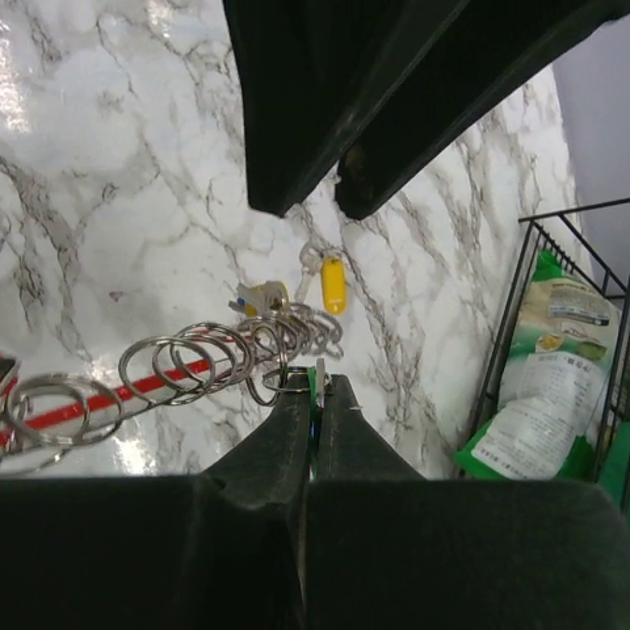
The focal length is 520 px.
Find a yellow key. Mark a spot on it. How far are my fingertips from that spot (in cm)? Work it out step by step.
Where the fingertips would meet: at (322, 386), depth ≈ 14.9 cm
Yellow key: at (332, 274), depth ≈ 43.6 cm
Ahead = object depth - fingertip depth = 43.6 - 14.9 = 28.7 cm
Right of the fingertips ≈ -0.3 cm
Down from the fingertips ≈ -5.6 cm
Distance = √(ahead² + right² + down²) = √(28.7² + (-0.3)² + (-5.6)²) = 29.2 cm
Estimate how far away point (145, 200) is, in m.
0.353
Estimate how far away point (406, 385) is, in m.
0.486
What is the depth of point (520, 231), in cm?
60.1
